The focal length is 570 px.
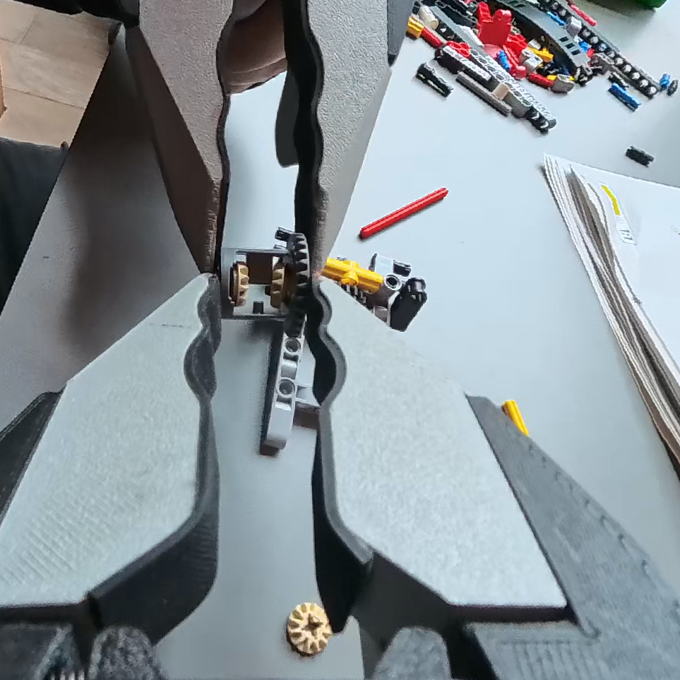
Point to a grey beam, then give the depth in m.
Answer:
[284, 392], 0.193 m

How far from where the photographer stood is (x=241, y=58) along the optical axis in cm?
19.7

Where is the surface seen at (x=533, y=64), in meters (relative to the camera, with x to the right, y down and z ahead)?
(0.122, -0.182, 0.394)

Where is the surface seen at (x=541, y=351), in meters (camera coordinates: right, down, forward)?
(0.084, 0.004, 0.261)

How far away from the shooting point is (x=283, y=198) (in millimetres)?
252

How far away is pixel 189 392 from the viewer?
0.300 feet

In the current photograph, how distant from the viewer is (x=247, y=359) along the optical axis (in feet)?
0.660

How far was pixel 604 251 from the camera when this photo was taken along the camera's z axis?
0.313m

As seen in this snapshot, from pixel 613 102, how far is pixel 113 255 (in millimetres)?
373

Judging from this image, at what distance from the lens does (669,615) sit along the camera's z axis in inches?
2.71

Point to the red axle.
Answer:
(402, 212)

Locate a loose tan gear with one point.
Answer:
(308, 629)

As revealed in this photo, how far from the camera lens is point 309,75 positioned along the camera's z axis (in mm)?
157

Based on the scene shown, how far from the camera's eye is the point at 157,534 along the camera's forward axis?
68 mm

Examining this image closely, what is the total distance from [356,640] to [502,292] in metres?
0.166
